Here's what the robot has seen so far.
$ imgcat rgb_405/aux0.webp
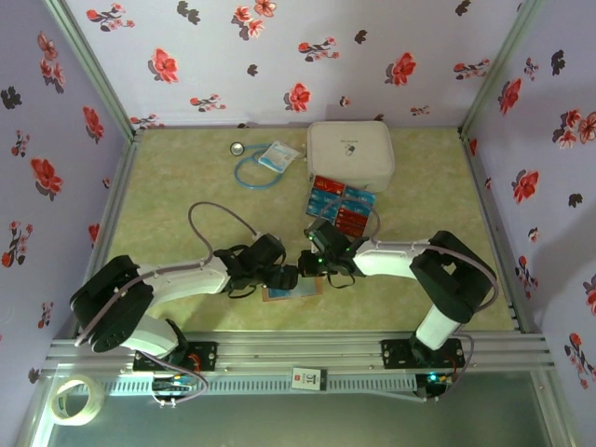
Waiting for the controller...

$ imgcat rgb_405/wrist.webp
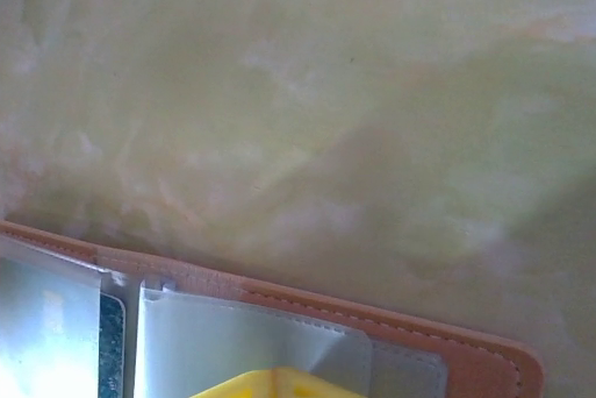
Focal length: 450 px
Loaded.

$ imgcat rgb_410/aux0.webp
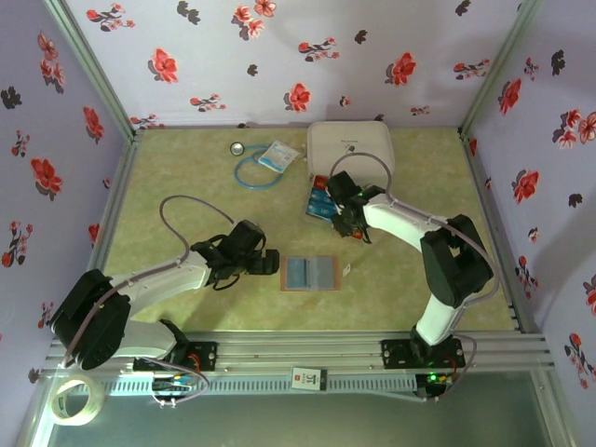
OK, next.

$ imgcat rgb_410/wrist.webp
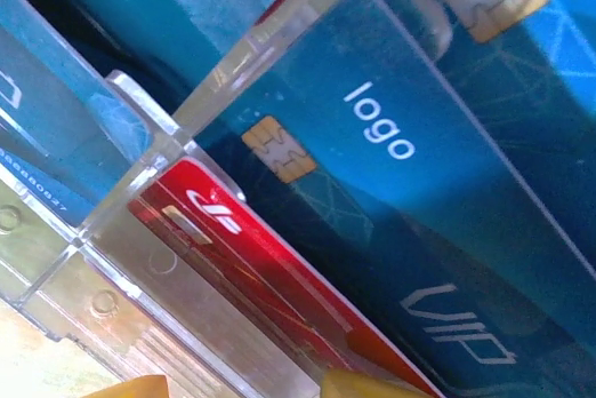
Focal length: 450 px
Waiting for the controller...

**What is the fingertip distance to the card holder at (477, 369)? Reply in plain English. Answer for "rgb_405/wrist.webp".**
About 39 mm.

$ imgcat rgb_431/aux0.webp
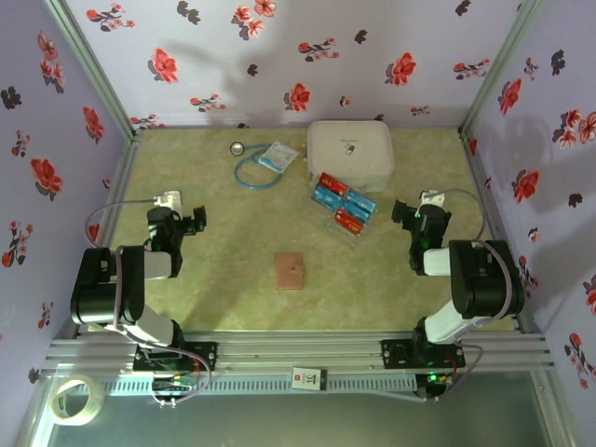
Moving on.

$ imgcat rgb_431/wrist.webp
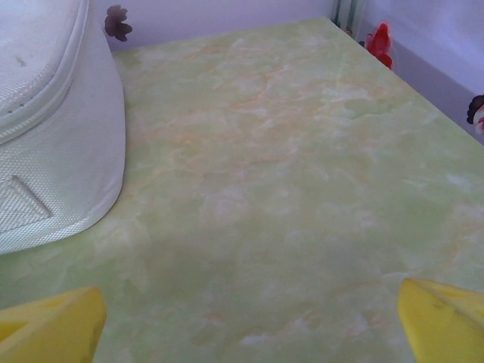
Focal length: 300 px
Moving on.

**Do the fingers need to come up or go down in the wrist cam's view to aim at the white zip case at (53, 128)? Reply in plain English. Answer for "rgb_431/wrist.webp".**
It has to go up to point at the white zip case at (53, 128).

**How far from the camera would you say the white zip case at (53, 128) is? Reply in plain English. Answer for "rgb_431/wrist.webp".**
Estimated at 146 mm.

